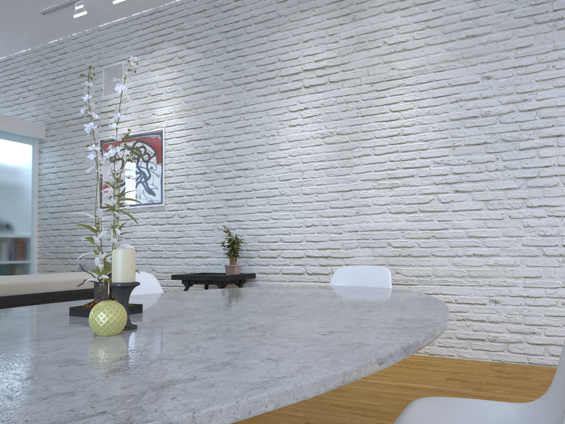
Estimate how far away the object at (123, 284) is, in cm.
91.0
